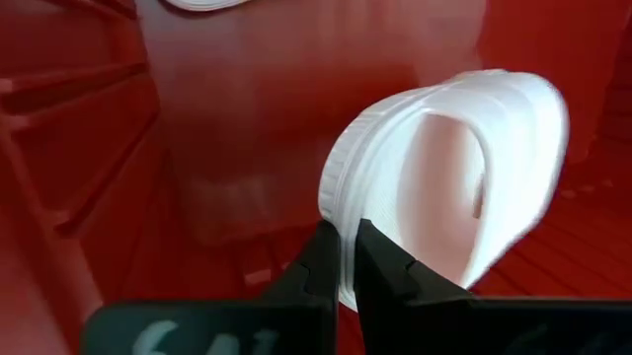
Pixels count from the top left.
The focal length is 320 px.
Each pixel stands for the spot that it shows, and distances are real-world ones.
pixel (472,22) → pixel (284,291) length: 35.7cm
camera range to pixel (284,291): 6.0cm
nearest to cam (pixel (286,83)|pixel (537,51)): Pixel (286,83)
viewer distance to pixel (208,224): 29.2cm
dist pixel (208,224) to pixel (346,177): 22.3cm
